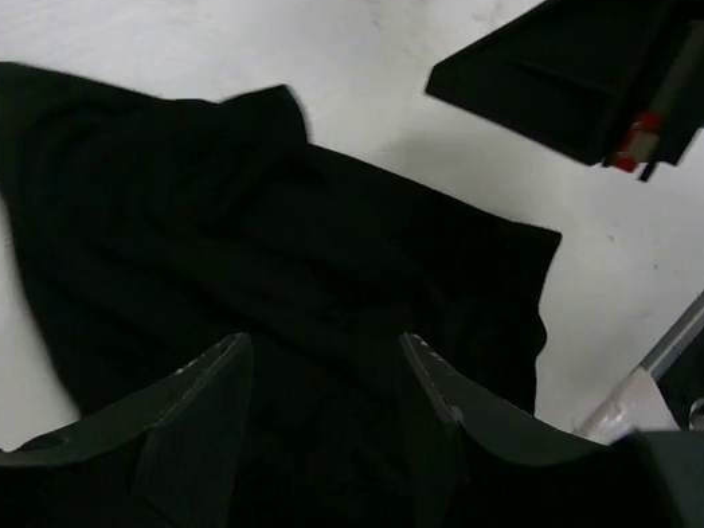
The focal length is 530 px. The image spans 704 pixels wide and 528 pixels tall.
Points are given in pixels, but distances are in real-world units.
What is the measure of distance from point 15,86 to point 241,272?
114 mm

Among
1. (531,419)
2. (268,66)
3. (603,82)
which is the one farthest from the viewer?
(268,66)

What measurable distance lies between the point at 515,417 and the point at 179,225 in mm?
170

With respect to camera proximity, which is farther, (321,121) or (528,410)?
(528,410)

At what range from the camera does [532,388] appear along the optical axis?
286mm

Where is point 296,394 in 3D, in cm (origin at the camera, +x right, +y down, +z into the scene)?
(-2.5, 5.8, 23.1)

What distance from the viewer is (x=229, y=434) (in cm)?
12.1

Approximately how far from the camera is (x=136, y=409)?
89 mm

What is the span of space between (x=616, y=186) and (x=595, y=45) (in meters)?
0.18

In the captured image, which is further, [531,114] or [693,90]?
[531,114]

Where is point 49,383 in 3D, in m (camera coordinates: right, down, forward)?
(-0.116, 0.046, 0.195)

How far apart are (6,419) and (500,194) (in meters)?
0.26

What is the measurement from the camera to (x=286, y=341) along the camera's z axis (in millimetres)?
233

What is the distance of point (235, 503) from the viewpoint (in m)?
0.21

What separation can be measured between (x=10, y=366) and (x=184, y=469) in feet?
0.47

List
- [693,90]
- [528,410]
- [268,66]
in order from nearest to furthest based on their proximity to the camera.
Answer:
[693,90]
[268,66]
[528,410]

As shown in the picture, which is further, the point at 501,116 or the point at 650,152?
the point at 501,116

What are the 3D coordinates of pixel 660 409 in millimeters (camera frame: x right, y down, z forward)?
(191, 90, 322)

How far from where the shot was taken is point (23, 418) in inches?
7.46

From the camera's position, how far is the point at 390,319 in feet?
0.84

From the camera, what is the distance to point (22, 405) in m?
0.19

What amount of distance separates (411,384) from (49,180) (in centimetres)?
16.7

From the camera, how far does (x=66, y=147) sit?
8.05 inches
